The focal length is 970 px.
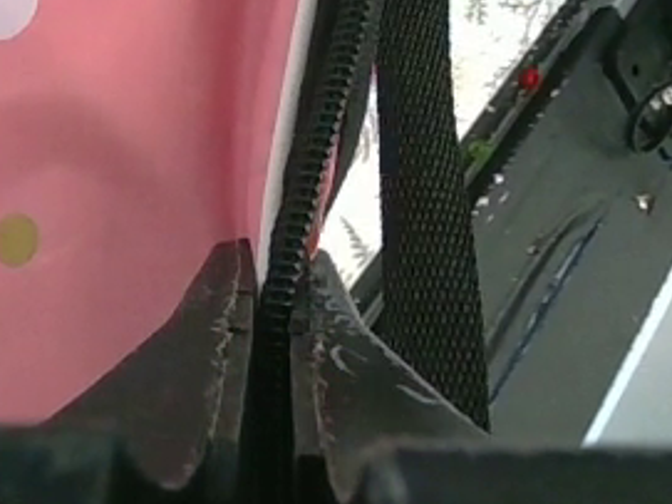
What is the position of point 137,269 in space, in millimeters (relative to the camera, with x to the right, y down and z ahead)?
(-33, 3, 159)

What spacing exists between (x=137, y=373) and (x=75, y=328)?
73 millimetres

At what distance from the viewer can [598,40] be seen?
46.8cm

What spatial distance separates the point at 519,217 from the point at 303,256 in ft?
1.046

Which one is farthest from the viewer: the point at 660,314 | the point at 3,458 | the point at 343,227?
the point at 660,314

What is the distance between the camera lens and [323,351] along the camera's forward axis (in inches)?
3.96

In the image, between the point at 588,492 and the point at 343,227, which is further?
the point at 343,227

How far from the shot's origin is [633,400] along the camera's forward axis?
483 millimetres

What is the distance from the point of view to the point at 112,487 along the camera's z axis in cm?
3.5

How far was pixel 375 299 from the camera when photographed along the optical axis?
386mm

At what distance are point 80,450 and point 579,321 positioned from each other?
43.7cm

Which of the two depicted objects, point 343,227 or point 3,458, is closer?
point 3,458

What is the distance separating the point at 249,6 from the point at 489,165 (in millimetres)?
284

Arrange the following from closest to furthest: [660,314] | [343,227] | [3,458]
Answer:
[3,458] < [343,227] < [660,314]

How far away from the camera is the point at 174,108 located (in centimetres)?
15.9

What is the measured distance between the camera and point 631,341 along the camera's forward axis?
47.9cm

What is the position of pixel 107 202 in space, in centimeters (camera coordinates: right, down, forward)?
(-3.9, -0.9, 16.2)

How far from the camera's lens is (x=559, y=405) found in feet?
1.457

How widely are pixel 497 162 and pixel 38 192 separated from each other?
0.946 feet

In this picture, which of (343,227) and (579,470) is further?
(343,227)

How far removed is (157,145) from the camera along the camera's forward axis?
0.159 metres

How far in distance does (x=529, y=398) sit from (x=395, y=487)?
41.0 cm

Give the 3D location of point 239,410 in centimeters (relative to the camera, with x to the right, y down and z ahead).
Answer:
(-0.9, 1.4, 8.7)
